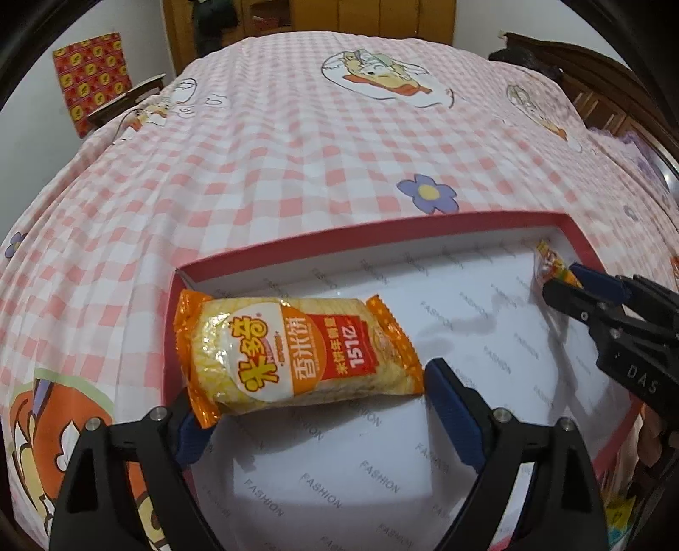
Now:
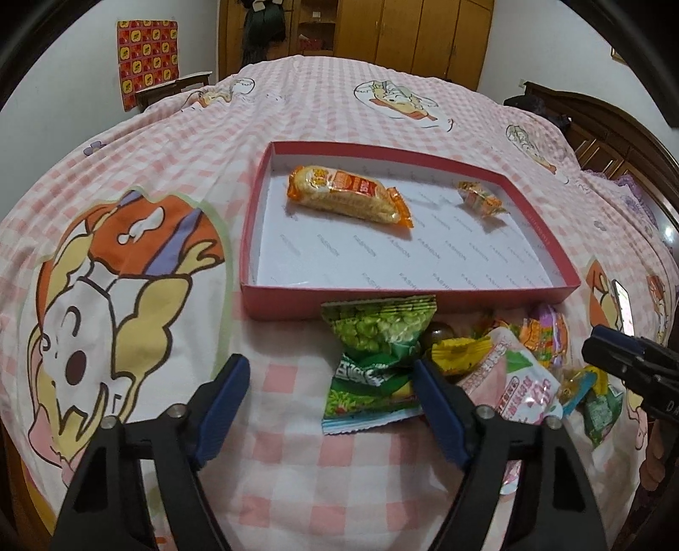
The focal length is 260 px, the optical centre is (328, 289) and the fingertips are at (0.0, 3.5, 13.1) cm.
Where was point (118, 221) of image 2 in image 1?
[43, 442]
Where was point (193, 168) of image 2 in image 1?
[96, 302]
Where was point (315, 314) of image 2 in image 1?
out of view
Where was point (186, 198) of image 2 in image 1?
[95, 394]
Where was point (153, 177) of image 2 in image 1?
[55, 334]
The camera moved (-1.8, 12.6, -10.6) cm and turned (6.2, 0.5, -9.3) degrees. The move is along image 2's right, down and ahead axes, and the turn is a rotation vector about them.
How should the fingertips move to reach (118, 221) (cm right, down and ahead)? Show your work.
In image 1: (43, 442)
Lens distortion: too large to triangulate
Estimated depth ≈ 15.8 cm
Right of the camera ≈ -17.5 cm
Down from the camera ≈ -5.6 cm
Offset = (right, down, depth) - fingertips = (-17.5, -5.6, 15.8) - (0.0, 3.5, 13.1) = (-17.5, -9.1, 2.7) cm
Would closing now pinch that exact spot? no
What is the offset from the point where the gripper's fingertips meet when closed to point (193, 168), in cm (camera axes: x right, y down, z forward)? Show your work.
In image 1: (96, 302)
Lens distortion: too large to triangulate
Estimated depth ≈ 23.0 cm
Right of the camera ≈ -14.5 cm
Down from the camera ≈ -13.0 cm
Offset = (right, down, depth) - fingertips = (-14.5, -13.0, 23.0) - (0.0, 3.5, 13.1) = (-14.5, -16.5, 9.9) cm
Would closing now pinch that exact spot? no
